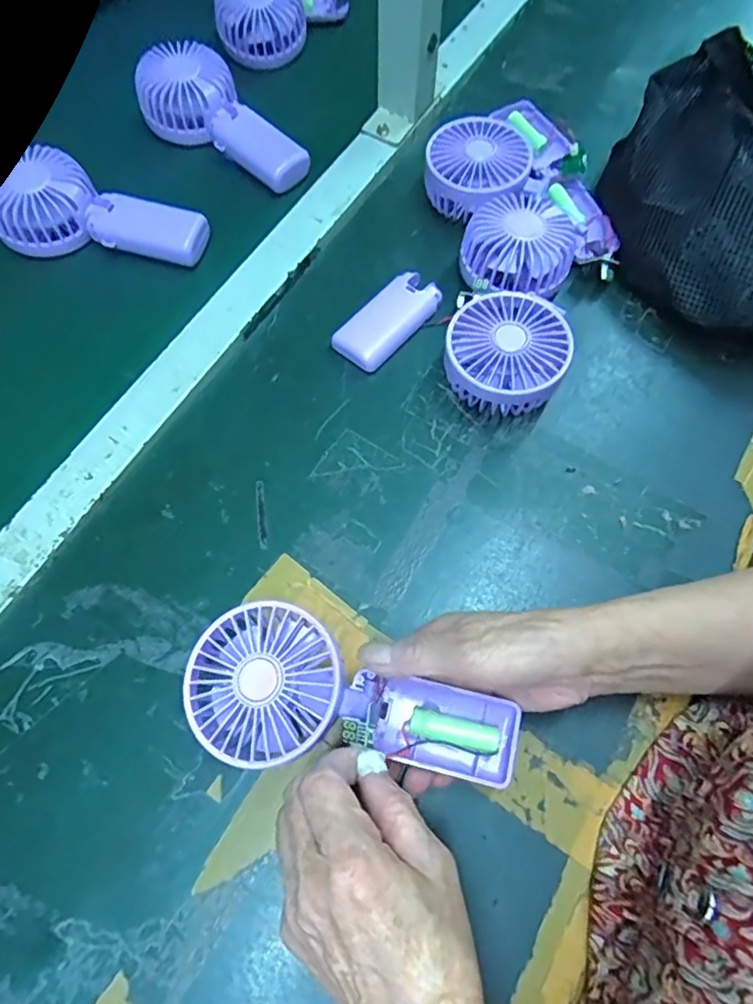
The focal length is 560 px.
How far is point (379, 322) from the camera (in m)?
0.431
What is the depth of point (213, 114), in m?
0.472
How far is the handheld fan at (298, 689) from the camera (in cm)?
30.7
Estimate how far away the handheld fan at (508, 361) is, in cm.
40.8
